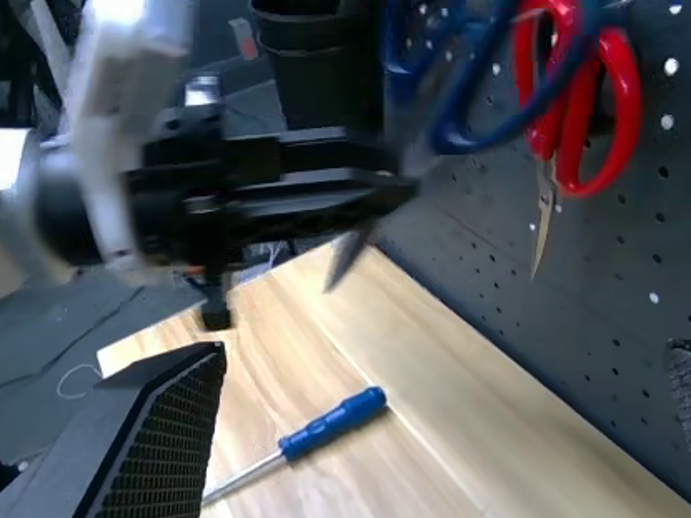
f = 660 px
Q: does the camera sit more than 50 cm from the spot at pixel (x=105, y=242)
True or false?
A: false
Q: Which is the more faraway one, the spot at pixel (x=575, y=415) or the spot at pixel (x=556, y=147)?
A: spot at pixel (x=575, y=415)
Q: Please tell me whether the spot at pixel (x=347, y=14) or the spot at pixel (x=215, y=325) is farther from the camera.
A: spot at pixel (x=347, y=14)
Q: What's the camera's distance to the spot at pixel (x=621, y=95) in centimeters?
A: 25.3
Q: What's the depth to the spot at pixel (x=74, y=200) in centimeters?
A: 23.7
